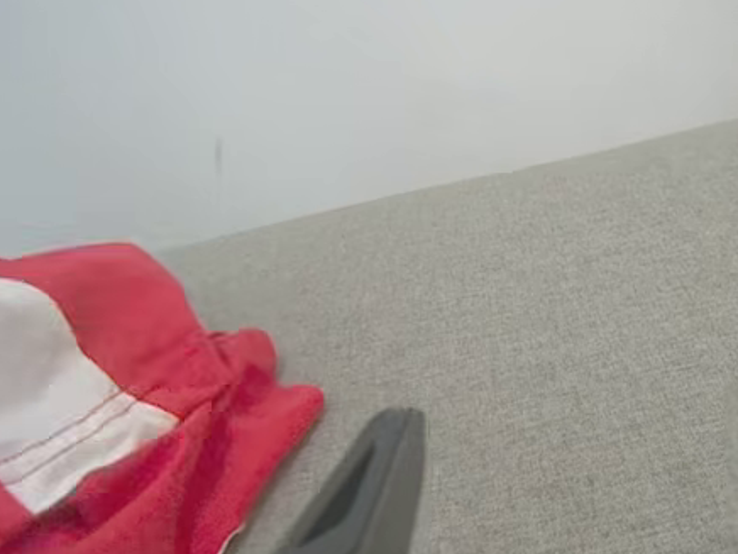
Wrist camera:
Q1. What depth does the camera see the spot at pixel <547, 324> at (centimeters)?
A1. 28.7 centimeters

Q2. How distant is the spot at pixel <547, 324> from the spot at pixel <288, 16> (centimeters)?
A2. 37.3 centimeters

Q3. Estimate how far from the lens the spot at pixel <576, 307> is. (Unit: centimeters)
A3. 29.3 centimeters

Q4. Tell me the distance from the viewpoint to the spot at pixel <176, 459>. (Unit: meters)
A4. 0.234 meters

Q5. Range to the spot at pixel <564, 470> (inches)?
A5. 8.7 inches

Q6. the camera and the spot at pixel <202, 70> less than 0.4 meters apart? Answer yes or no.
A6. no

